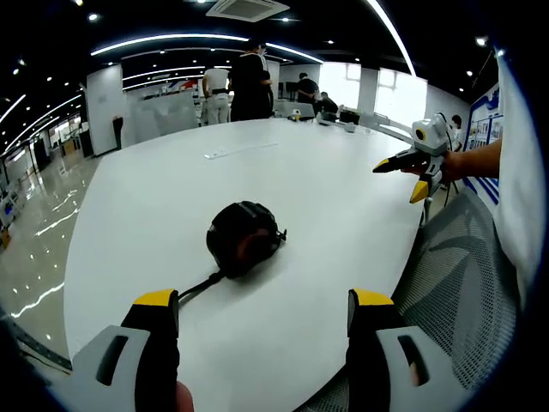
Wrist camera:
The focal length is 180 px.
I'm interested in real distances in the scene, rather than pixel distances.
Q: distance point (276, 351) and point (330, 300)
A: 90 millimeters
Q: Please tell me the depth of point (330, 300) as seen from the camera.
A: 195 millimeters
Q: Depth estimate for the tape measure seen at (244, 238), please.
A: 185 millimeters
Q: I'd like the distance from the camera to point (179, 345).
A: 135 millimeters
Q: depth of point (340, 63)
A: 4245 millimeters
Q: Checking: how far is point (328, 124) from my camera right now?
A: 1266 millimeters
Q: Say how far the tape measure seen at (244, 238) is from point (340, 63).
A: 6770 millimeters
